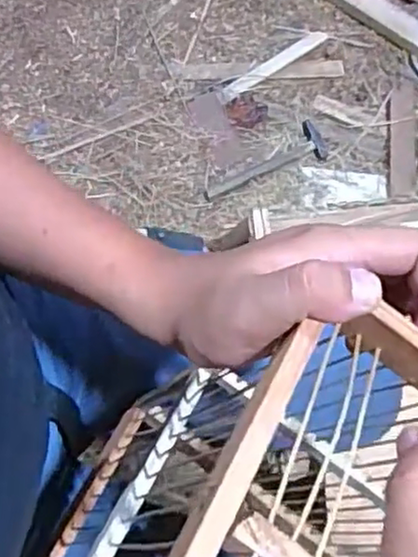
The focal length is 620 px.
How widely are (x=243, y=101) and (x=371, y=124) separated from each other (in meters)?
0.218

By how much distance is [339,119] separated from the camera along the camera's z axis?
1.033 meters

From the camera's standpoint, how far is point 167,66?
101.8 centimetres

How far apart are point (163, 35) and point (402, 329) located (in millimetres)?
878

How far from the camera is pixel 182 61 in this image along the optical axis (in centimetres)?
102.1

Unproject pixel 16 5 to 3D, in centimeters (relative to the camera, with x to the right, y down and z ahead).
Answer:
(-33.1, -46.6, 97.1)

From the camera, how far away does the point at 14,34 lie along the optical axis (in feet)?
3.176

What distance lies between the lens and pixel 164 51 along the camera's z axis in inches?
40.14

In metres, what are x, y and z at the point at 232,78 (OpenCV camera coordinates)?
(0.042, -0.343, 1.024)

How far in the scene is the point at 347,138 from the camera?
1.029m

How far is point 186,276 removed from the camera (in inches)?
12.36

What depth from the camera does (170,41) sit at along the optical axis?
3.354 ft

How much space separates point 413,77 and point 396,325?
0.890m

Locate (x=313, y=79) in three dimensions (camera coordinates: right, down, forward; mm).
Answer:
(181, -345, 1043)

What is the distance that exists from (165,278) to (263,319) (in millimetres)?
68

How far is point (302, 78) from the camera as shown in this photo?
3.414 feet
